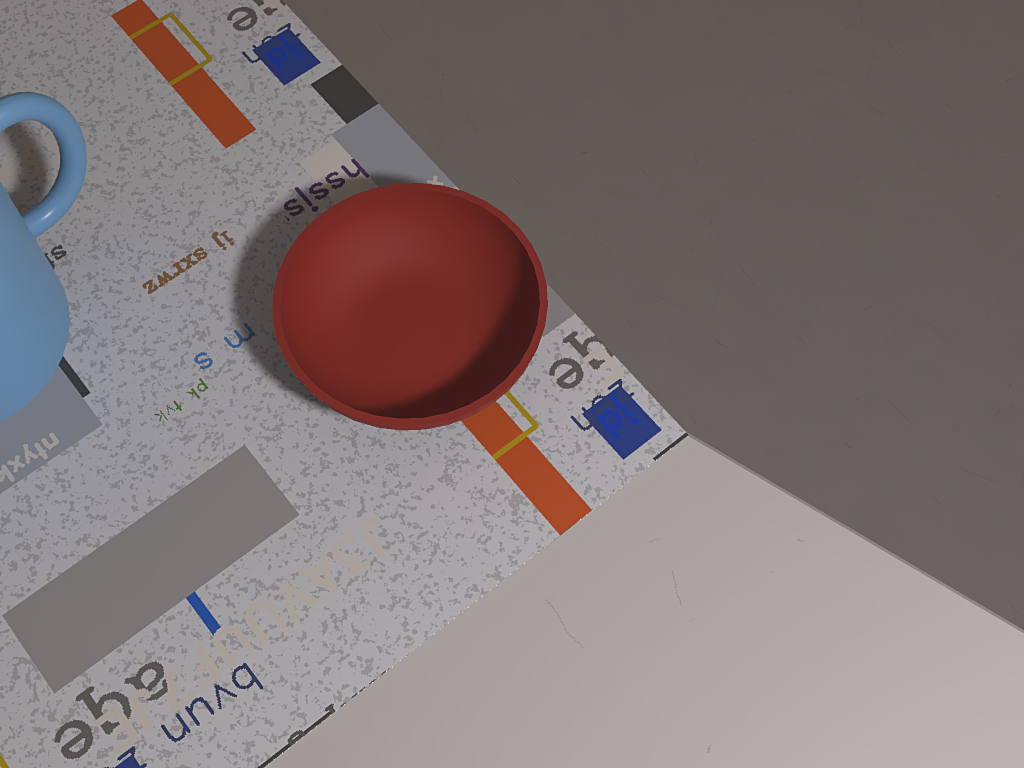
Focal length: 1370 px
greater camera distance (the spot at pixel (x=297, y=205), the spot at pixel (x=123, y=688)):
The spot at pixel (x=297, y=205)
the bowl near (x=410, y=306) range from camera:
54 cm
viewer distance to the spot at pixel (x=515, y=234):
52 cm
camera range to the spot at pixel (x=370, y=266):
54 cm
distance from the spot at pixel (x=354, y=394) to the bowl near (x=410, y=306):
5 cm
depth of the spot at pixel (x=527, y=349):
50 cm
